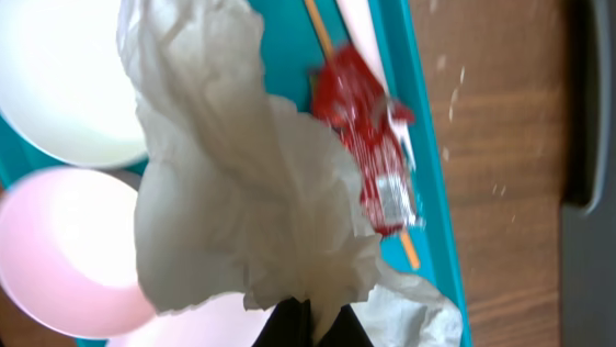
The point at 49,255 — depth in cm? 25.6
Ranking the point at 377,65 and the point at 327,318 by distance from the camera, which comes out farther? point at 377,65
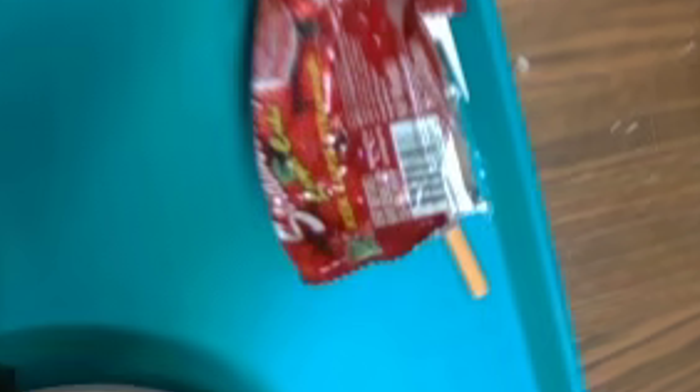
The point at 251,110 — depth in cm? 25.3
